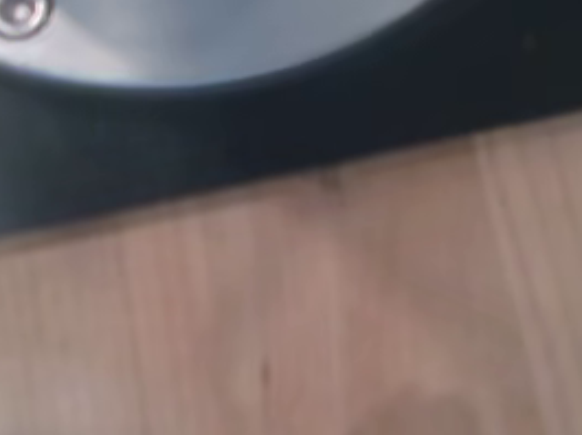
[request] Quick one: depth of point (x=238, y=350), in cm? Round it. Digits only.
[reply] 18
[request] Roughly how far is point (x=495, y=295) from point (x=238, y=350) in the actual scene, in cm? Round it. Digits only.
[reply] 4
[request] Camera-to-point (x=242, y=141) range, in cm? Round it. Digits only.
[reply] 17
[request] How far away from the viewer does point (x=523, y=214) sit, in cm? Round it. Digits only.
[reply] 19
